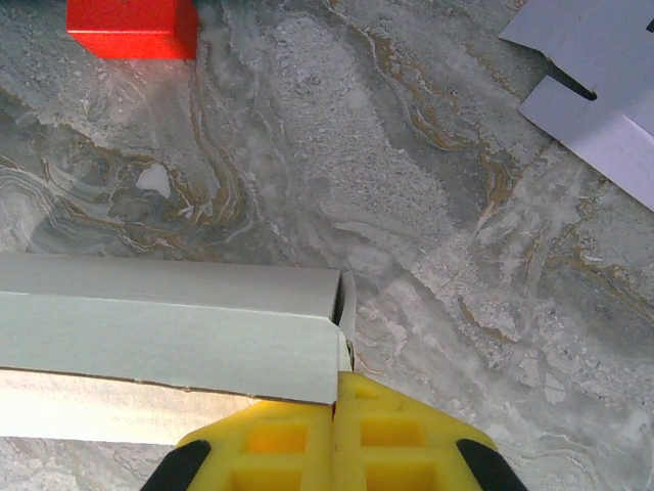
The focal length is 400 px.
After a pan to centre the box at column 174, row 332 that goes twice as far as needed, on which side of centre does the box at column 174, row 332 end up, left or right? right
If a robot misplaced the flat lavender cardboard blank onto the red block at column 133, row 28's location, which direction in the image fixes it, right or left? right
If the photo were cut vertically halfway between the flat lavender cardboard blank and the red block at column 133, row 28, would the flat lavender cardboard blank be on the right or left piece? right
